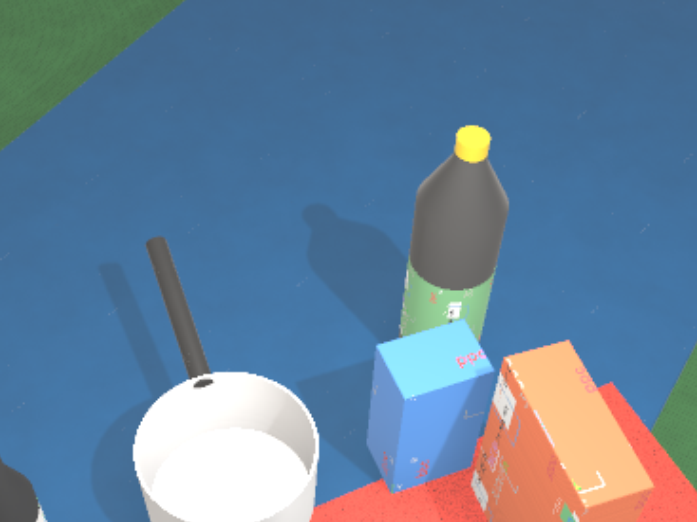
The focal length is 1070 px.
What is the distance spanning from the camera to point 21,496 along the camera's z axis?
2.876ft

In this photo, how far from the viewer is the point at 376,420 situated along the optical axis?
1040mm

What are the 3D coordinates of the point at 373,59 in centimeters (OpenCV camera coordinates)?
(3.5, -27.8, 153.1)

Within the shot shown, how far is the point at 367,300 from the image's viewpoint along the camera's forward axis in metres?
1.234

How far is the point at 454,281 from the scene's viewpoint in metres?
1.036

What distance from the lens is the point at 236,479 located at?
1.063 metres

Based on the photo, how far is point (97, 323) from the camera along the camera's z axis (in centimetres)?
119.6

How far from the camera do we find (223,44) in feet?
5.047

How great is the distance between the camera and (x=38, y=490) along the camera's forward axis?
1.052m

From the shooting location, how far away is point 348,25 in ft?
5.187
